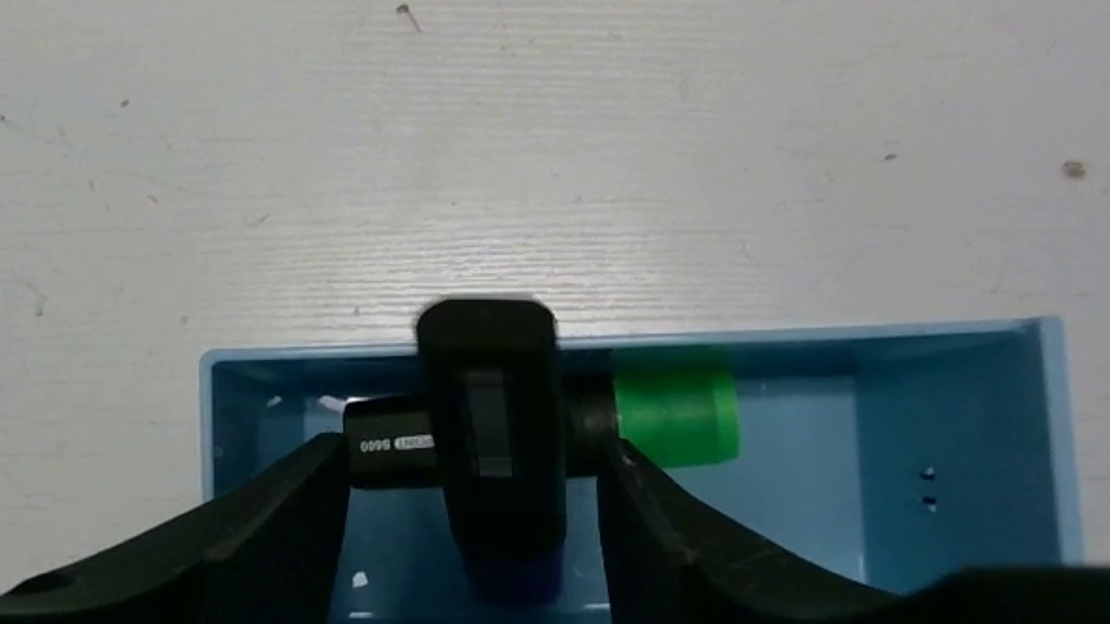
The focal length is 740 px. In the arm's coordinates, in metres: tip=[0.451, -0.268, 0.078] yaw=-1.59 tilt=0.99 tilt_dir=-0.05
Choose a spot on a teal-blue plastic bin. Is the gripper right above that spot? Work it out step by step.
Teal-blue plastic bin: at (960, 476)
Spot straight below the gripper: (470, 452)
Gap right in the picture ≈ 0.111 m
Gap up in the picture ≈ -0.006 m
Picture right, in the arm's axes = (cos(yaw), sin(yaw)) = (cos(-1.59), sin(-1.59)) = (-0.019, -1.000)
Picture up, in the arm's axes = (-sin(yaw), cos(yaw)) = (1.000, -0.019)
Move = gap right × picture right + gap up × picture up = 0.111 × (-0.019, -1.000) + (-0.006) × (1.000, -0.019) = (-0.008, -0.111) m
New position = tip + move = (0.451, -0.268) + (-0.008, -0.111) = (0.443, -0.379) m
Distance to move = √((-0.008)² + (-0.111)²) = 0.111 m
Lined up (within 0.02 m)? 0.111 ≥ 0.02, so no
